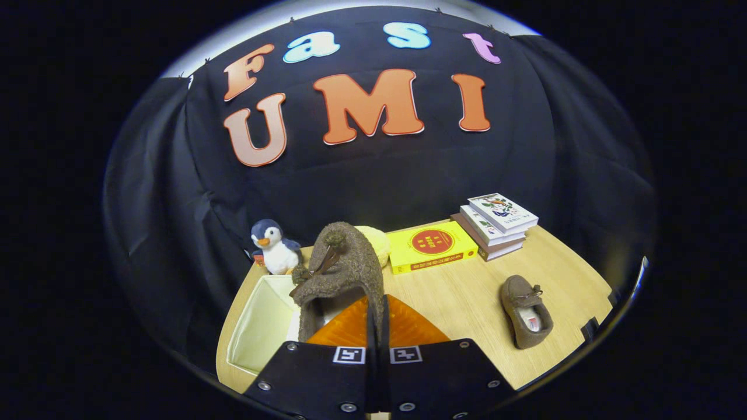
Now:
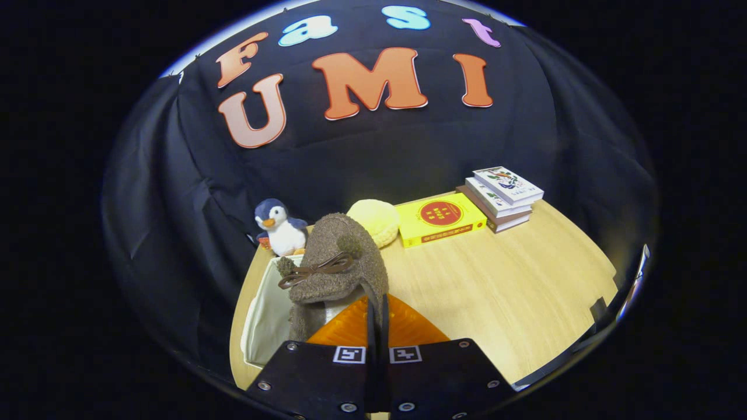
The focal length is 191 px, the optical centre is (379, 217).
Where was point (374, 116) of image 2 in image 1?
[371, 142]
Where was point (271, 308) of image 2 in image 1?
[258, 318]
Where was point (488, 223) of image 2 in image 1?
[479, 252]
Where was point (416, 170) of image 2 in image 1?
[411, 196]
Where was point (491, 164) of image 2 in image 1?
[486, 191]
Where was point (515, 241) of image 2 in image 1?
[506, 268]
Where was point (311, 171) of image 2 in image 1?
[308, 193]
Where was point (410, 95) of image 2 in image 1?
[407, 120]
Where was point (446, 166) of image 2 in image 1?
[440, 194]
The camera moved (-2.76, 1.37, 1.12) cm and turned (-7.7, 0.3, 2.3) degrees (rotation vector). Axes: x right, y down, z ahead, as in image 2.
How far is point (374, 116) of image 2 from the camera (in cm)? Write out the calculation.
Same point in image 1: (371, 142)
Lens distortion: too large to triangulate
Estimated depth: about 56.7 cm
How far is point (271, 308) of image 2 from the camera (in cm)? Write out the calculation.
Same point in image 1: (258, 318)
Lens distortion: too large to triangulate
Estimated depth: about 27.6 cm
